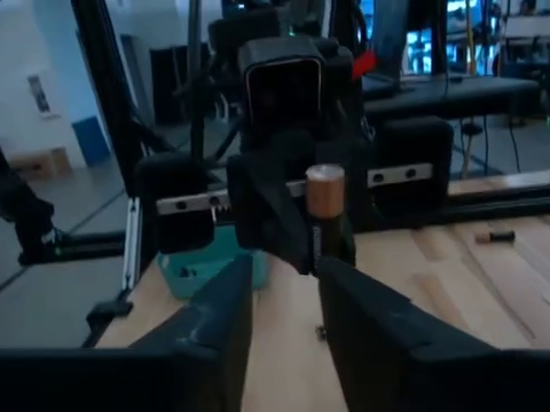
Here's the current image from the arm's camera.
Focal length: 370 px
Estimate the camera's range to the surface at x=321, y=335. 410 millimetres
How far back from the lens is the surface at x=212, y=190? 226 millimetres
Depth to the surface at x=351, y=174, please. 208 millimetres
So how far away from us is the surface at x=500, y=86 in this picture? 887 millimetres
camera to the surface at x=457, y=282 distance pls 470 millimetres
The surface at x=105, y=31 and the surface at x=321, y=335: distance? 505 millimetres
